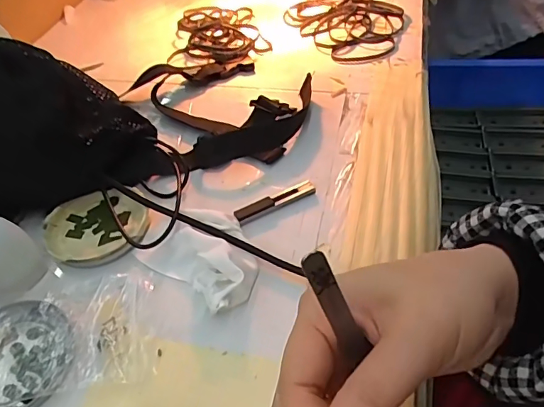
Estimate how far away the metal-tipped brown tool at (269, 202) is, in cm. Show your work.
Edge pixels: (236, 218), (313, 185)
True size across the view ≈ 6.7 cm
Size in the image = sqrt((313 - 236)^2 + (218 - 185)^2) = 84 px
Focal length ≈ 470 px
Depth = focal length * true size / size in the image = 470 * 6.7 / 84 = 37.5 cm
